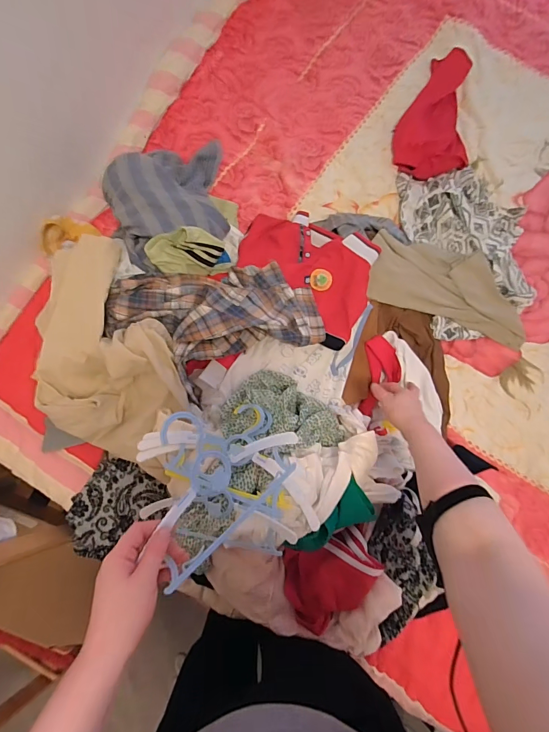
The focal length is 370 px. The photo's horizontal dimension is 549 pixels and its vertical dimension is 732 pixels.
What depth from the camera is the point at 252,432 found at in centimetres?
67.7

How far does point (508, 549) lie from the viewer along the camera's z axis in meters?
0.36

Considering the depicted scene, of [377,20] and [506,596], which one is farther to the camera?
[377,20]

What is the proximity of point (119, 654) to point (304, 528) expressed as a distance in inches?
13.08

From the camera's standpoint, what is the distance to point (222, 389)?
0.75m

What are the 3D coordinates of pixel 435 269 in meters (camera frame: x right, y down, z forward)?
(0.368, -0.220, 0.843)

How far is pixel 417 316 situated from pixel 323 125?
521 mm

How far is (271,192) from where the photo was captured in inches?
34.27

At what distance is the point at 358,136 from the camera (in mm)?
894

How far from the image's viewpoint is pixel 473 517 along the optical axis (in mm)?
401

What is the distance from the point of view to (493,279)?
2.763 feet

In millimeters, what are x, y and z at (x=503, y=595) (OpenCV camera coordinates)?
(205, 206, 330)

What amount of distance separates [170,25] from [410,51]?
1.923 feet

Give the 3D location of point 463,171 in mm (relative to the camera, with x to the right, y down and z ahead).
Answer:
(449, -461, 875)

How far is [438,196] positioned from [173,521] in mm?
871

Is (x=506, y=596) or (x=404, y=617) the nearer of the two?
(x=506, y=596)

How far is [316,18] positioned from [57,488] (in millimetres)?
1267

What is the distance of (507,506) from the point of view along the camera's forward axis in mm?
794

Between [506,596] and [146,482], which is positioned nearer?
[506,596]

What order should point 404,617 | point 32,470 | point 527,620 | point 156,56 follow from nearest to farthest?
point 527,620 < point 404,617 < point 32,470 < point 156,56

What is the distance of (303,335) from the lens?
29.56 inches

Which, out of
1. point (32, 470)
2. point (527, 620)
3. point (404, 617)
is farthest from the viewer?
point (32, 470)

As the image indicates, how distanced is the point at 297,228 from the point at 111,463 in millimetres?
638
